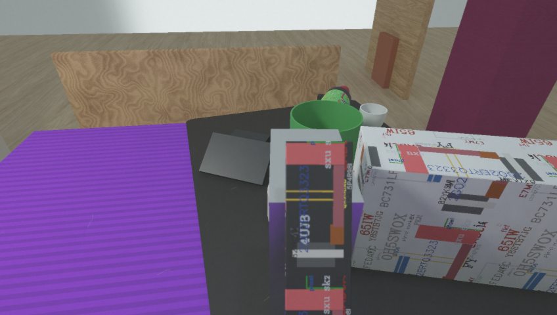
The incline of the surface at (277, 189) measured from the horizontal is 0°.
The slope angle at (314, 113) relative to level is 90°.
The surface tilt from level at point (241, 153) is 37°.
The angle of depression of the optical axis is 34°.
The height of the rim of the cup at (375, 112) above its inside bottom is 39 millimeters.
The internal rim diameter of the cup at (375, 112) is 52 millimeters.
